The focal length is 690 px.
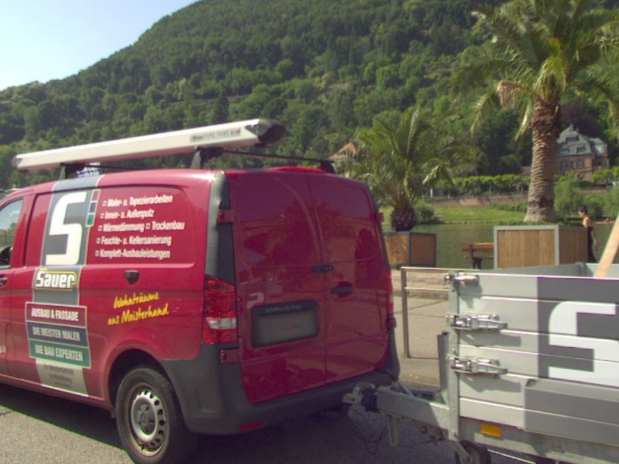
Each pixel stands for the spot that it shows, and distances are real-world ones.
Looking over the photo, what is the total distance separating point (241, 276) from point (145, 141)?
1.57 m

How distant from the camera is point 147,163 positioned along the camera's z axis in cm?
446

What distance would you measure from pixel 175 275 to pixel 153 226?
0.44 meters

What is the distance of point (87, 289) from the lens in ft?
15.0

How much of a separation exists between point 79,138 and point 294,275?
2453mm

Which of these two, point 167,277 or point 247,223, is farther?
point 167,277

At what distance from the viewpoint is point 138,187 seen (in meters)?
4.45

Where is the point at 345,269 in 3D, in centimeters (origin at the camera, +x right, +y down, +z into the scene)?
(20, 22, 415)

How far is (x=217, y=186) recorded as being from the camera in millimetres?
3957

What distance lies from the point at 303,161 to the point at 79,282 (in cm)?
176

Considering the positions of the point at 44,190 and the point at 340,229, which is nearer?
the point at 340,229

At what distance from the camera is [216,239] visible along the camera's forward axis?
3897 mm

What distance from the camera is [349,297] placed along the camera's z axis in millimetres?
4201

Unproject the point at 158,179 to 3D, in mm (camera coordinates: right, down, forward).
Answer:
(-961, -324, 4344)

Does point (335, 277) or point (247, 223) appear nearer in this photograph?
point (247, 223)

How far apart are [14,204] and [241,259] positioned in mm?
2828

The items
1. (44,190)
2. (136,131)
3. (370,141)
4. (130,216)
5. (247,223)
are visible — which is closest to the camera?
(247,223)

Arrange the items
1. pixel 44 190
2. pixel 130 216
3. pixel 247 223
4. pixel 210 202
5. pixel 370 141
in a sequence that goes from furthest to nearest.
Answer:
pixel 370 141 > pixel 44 190 > pixel 130 216 > pixel 210 202 > pixel 247 223

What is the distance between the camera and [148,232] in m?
4.28

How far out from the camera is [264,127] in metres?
3.96

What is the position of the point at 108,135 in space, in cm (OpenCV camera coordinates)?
(-147, -69, 500)

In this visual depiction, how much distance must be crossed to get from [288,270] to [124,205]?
4.42 feet

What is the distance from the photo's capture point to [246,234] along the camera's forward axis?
3699 mm
